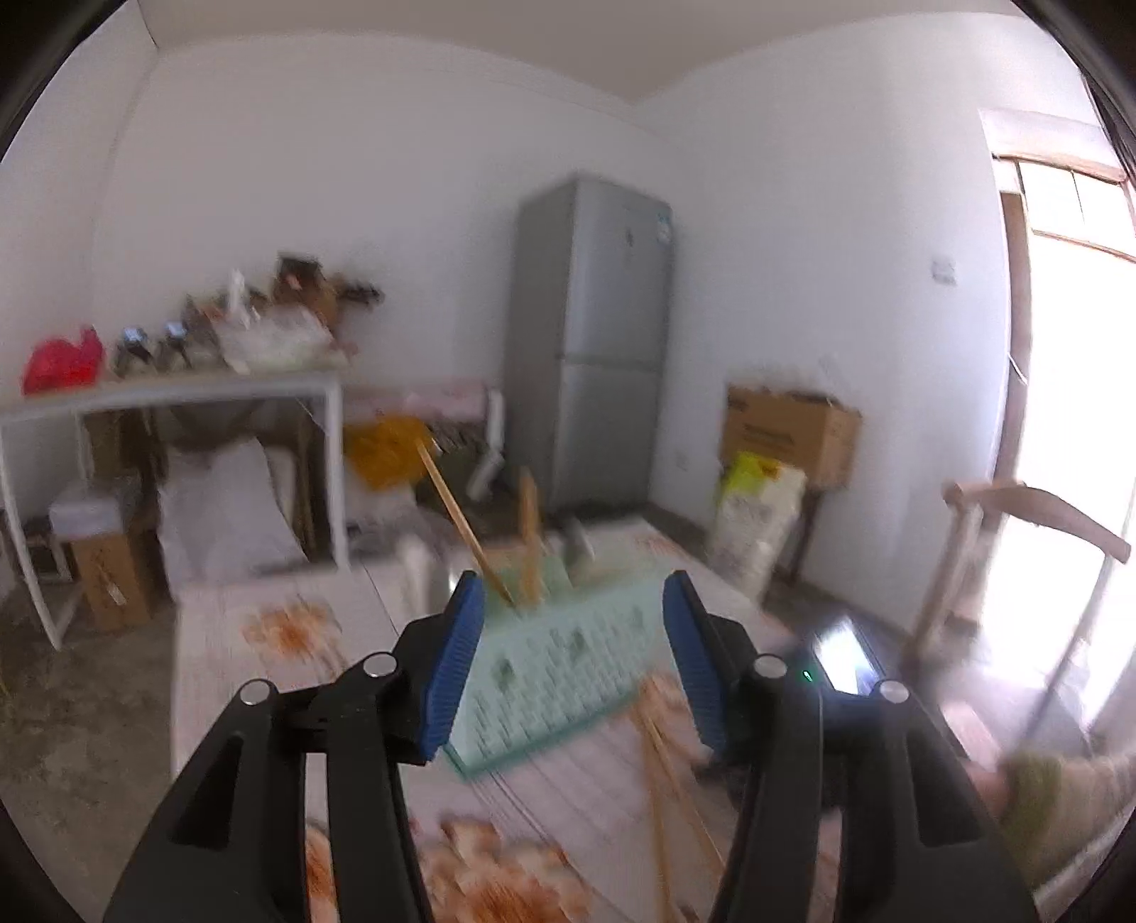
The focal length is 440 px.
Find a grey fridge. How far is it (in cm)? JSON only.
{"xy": [588, 341], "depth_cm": 188.1}
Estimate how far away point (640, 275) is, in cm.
191.6
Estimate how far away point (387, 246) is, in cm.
180.5
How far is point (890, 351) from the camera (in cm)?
121.9
